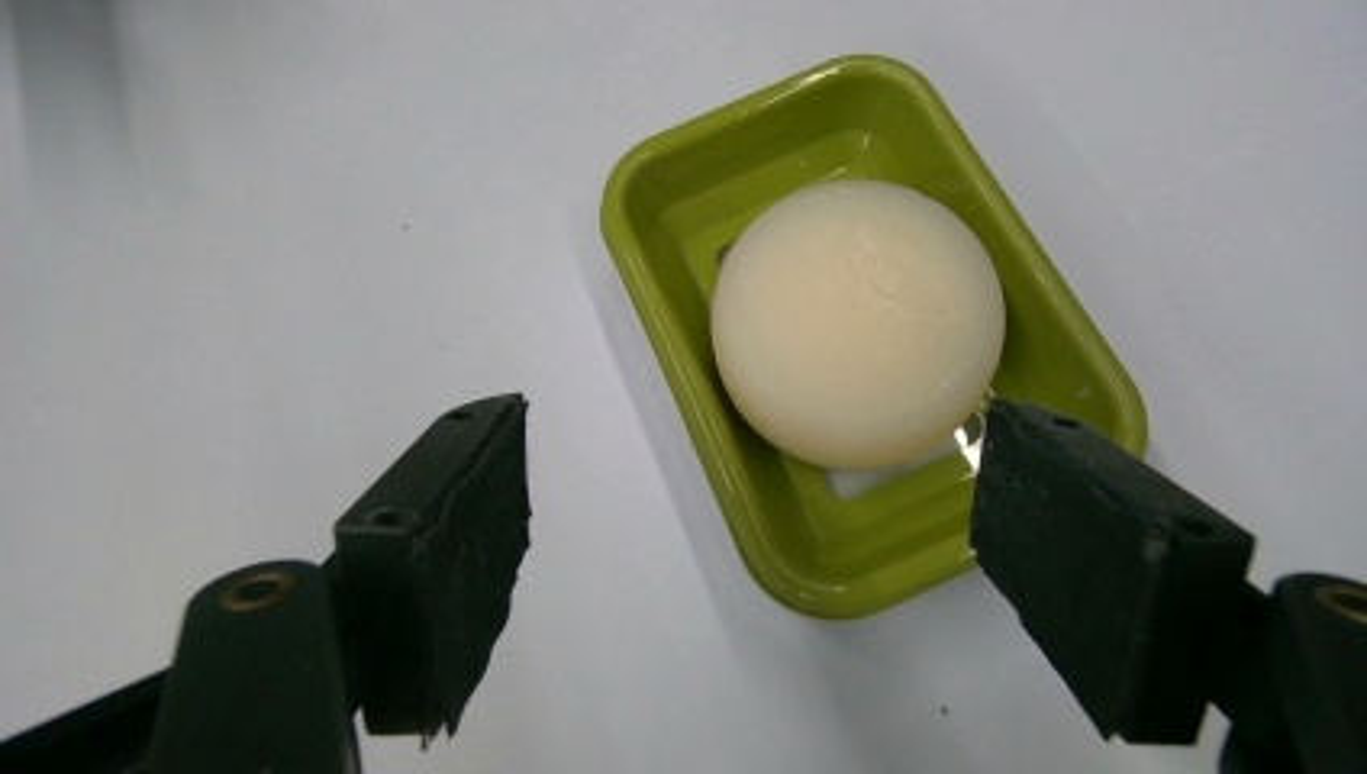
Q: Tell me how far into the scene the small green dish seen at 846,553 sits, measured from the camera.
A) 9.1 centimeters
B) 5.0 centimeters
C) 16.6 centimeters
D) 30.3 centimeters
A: C) 16.6 centimeters
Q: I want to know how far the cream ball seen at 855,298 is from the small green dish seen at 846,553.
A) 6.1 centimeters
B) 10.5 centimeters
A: A) 6.1 centimeters
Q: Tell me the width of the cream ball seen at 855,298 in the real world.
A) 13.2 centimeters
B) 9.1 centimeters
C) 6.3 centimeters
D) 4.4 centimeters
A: C) 6.3 centimeters
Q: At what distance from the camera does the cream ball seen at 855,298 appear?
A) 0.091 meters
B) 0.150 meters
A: B) 0.150 meters
